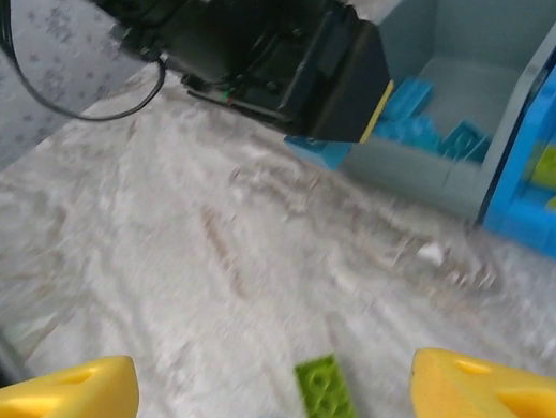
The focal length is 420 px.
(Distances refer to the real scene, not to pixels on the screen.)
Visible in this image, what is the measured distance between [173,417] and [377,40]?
29.1cm

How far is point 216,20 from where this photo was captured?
0.508 ft

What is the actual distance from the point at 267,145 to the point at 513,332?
0.304 metres

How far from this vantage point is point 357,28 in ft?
0.614

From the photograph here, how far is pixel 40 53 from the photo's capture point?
58.5 cm

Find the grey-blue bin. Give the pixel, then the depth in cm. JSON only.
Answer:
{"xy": [461, 85], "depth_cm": 47.8}

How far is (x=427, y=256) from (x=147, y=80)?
0.485 m

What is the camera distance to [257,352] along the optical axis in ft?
1.084

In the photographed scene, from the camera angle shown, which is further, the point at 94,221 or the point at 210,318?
the point at 94,221

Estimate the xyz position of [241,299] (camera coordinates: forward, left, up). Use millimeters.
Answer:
(364, 32, -79)

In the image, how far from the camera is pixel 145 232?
0.436 m

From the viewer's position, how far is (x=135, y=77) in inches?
25.32

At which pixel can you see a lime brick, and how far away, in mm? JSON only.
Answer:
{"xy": [330, 407], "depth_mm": 277}

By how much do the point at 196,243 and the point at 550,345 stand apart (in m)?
0.302

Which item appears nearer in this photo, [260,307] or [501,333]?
[501,333]

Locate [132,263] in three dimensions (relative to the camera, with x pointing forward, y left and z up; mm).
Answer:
(413, 145, -54)

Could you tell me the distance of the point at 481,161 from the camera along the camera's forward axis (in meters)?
0.384

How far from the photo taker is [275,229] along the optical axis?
1.326 ft

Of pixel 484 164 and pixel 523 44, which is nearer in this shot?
pixel 484 164
